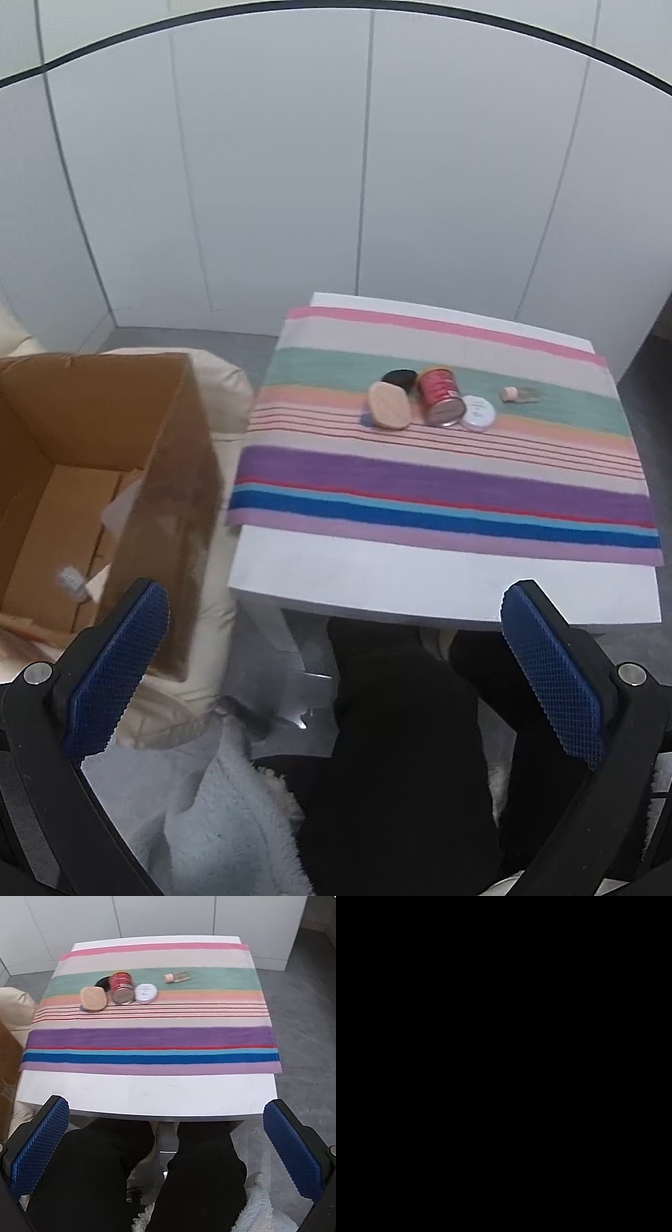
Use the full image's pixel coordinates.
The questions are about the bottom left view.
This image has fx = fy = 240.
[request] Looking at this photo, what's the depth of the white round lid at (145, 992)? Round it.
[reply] Approx. 54 cm
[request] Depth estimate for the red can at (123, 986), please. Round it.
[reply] Approx. 50 cm
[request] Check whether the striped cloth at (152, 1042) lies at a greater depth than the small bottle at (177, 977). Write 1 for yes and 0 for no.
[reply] 0
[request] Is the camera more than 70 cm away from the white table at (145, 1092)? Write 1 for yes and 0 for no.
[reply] 0
